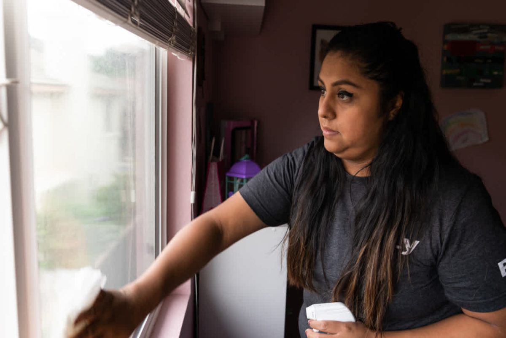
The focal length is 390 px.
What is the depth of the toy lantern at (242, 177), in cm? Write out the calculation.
Endpoints: (225, 197), (260, 167)
Physical size ≈ 23.4 cm
Apparent size = sqrt((260 - 225)^2 + (197 - 167)^2) = 46 px
Distance from the camera = focal length * physical size / apparent size = 390 * 23.4 / 46 = 198.4 cm
